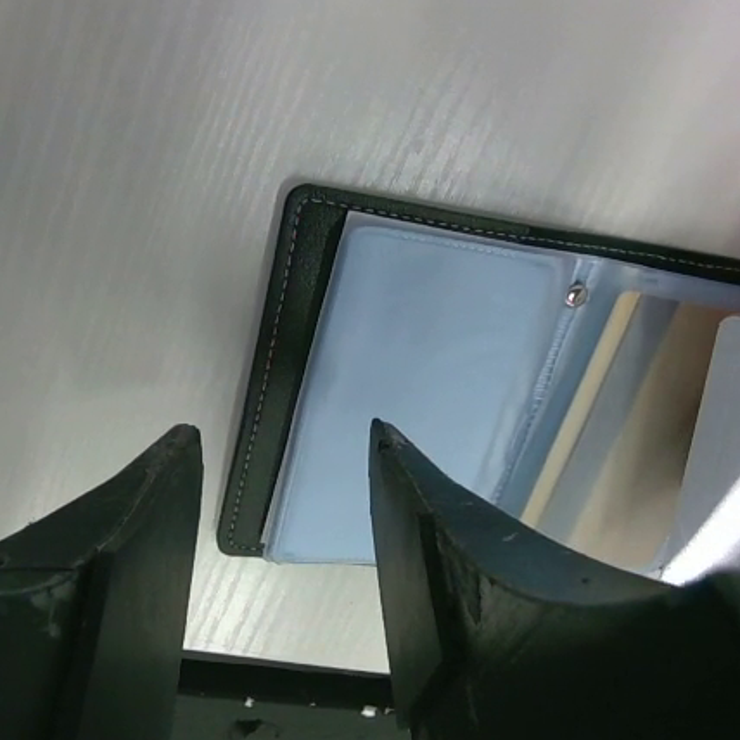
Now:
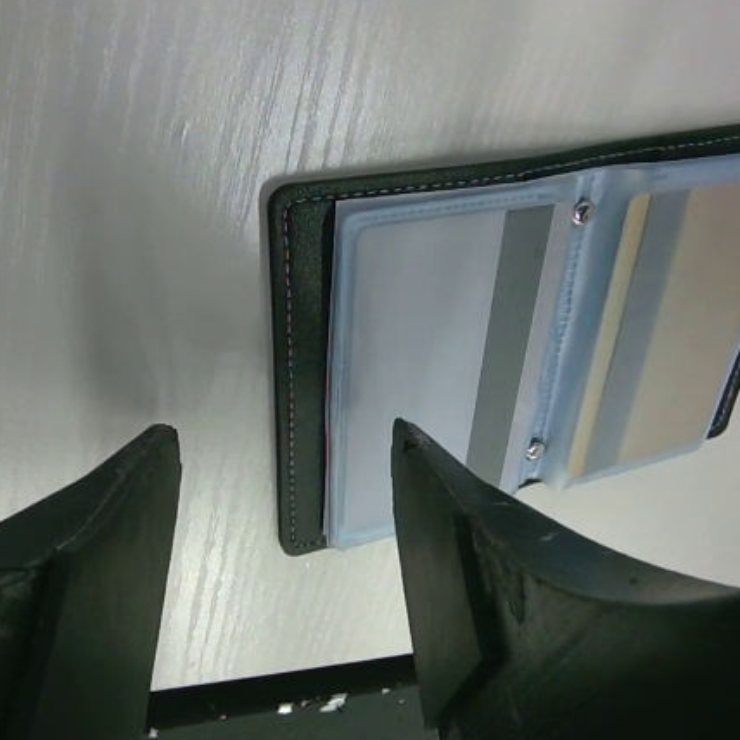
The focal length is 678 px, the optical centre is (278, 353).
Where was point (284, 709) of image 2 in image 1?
[369, 711]
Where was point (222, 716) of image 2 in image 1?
[312, 702]
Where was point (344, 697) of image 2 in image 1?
hidden
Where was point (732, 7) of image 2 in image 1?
out of view
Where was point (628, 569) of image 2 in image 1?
on the gripper
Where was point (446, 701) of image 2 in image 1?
on the gripper
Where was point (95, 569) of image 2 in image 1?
on the gripper
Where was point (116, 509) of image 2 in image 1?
on the gripper
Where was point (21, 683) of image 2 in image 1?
on the gripper
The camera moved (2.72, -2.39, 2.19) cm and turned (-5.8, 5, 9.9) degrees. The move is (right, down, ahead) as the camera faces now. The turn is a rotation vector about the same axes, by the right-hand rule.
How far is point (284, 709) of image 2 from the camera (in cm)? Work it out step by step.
Match in image 1: (369, 711)
Lens distortion: small
Without the rotation = (369, 711) rotated by (5.8, -5, -9.9) degrees = (358, 610)
Disparity in y = 610 - 709 = -99 px
Pixels from centre = 610 - 353 = 257 px
Depth = (focal length * move down - pixels from centre * move ahead) / disparity = (678 * (-2.39) - 257 * 2.19) / (-99) = (-1620.42 - 562.83) / (-99) = -2183.25 / (-99) = 22.1 cm
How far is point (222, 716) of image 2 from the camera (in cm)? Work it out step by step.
Match in image 1: (312, 702)
Lens distortion: small
Without the rotation = (312, 702) rotated by (5.8, -5, -9.9) degrees = (304, 613)
Disparity in y = 613 - 716 = -103 px
Pixels from centre = 613 - 353 = 260 px
Depth = (focal length * move down - pixels from centre * move ahead) / disparity = (678 * (-2.39) - 260 * 2.19) / (-103) = (-1620.42 - 569.4) / (-103) = -2189.82 / (-103) = 21.3 cm
